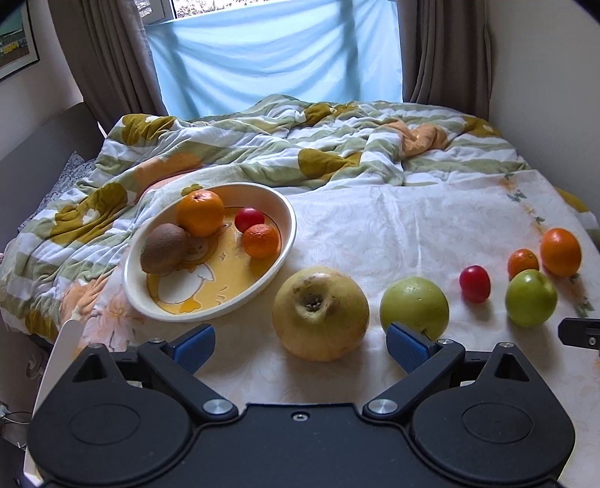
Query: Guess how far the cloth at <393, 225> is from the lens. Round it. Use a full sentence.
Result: The cloth at <393, 225> appears at a camera distance of 29 centimetres.
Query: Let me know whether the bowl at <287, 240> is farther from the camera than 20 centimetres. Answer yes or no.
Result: yes
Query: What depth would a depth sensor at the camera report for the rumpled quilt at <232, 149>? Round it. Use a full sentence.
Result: From the lens, the rumpled quilt at <232, 149> is about 83 centimetres away.
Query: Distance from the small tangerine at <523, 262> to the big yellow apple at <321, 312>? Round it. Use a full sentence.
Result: Taking depth into account, the big yellow apple at <321, 312> and the small tangerine at <523, 262> are 20 centimetres apart.
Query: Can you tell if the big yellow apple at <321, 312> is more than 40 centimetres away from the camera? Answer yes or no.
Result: no
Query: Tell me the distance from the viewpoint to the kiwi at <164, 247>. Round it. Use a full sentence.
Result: The range from the camera to the kiwi at <164, 247> is 26 centimetres.
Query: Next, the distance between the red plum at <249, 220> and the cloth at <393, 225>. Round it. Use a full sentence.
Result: The actual distance between the red plum at <249, 220> and the cloth at <393, 225> is close to 16 centimetres.
